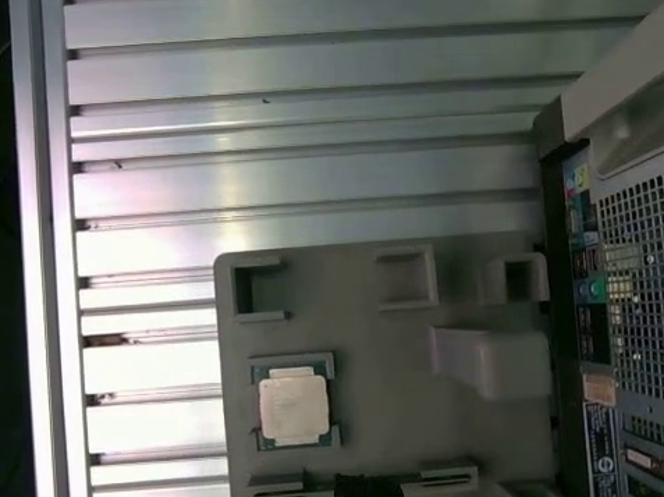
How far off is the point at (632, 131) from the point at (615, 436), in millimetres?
~194 mm.
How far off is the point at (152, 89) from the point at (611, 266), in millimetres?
~317 mm.
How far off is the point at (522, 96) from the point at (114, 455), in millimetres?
~374 mm.
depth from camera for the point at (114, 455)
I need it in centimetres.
~36.1 cm.
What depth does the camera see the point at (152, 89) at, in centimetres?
~38.7 cm.
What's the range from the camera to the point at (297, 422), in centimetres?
~34.3 cm.
